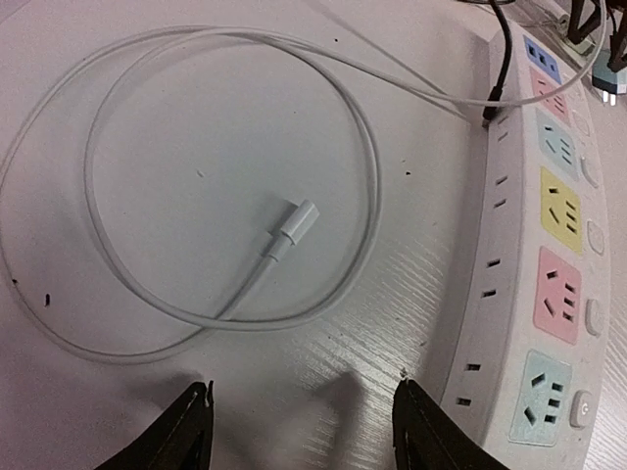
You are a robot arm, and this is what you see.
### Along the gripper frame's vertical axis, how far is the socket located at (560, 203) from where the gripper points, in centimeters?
up by 4.7

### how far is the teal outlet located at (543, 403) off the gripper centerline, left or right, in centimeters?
right by 8.8

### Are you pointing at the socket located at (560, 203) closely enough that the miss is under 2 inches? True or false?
False

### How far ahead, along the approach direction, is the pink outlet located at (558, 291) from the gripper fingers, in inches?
0.9

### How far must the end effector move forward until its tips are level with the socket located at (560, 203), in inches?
2.1

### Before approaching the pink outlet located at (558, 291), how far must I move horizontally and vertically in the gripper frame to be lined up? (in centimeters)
right by 10.2 and up by 2.0

